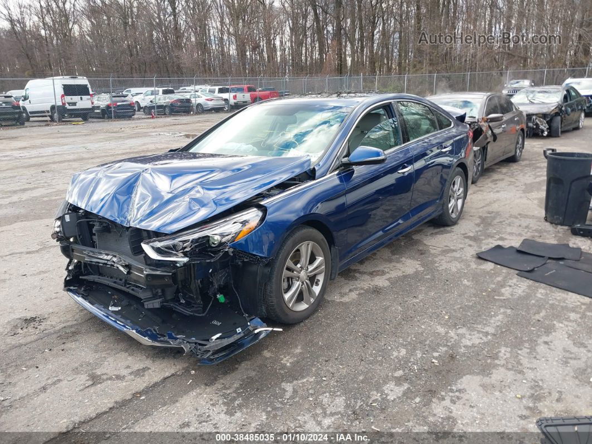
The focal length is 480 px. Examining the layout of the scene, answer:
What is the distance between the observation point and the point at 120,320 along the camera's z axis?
3.26 meters

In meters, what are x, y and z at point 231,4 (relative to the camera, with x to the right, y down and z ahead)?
(-5.90, -19.93, 43.66)

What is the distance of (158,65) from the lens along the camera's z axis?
48000mm

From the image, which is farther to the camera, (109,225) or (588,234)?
(588,234)

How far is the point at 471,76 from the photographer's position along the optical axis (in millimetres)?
32282

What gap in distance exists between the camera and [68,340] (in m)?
3.57

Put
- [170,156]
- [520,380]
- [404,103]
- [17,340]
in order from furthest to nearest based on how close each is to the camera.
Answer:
1. [404,103]
2. [170,156]
3. [17,340]
4. [520,380]

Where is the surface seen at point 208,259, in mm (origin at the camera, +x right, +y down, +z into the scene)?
(-547, 238, 2984)

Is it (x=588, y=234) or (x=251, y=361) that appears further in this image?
(x=588, y=234)

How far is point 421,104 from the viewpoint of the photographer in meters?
5.48

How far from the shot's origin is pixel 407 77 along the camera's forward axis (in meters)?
32.2

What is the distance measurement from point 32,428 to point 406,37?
4188 centimetres

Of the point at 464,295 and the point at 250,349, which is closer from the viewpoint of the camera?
the point at 250,349

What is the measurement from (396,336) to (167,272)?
1737mm

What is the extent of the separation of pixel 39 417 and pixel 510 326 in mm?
3264

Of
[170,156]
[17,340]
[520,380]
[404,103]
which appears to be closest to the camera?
[520,380]

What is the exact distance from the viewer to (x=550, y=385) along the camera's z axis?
2945 mm

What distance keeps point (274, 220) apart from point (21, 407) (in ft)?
6.26

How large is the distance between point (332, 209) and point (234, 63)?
156ft

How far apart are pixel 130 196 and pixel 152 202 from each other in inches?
8.6

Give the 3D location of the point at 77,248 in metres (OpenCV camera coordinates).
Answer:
(-1.63, 0.20, 3.56)

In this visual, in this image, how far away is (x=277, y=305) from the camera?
133 inches

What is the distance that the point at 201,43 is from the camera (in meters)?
47.4
